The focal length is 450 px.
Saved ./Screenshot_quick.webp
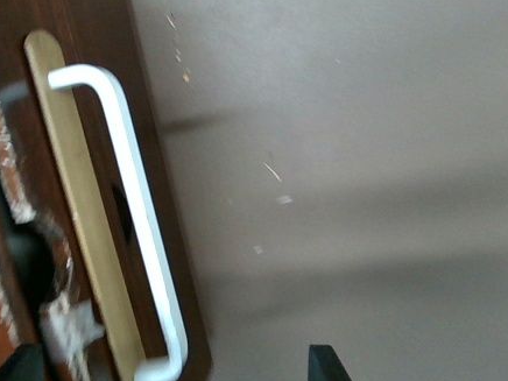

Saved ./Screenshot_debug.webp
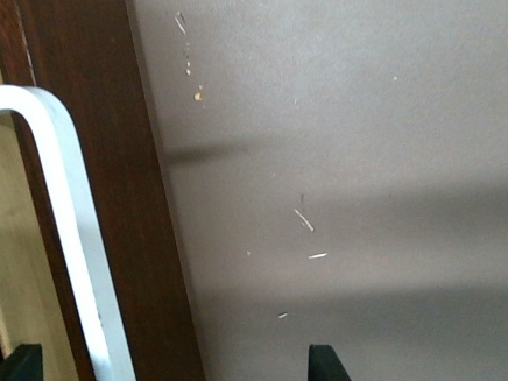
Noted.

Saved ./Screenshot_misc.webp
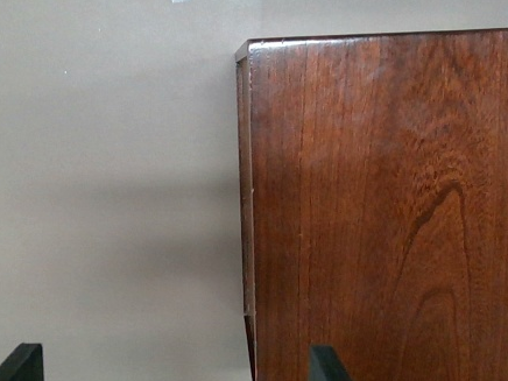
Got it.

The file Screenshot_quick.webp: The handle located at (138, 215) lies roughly 2.9 inches from the fingertips.
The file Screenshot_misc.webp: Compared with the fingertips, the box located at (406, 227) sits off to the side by 6.7 inches to the right.
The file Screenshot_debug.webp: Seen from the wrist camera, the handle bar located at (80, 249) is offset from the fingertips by 1.2 inches to the left.
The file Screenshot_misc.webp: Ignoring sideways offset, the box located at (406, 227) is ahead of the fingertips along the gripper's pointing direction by 7.7 inches.
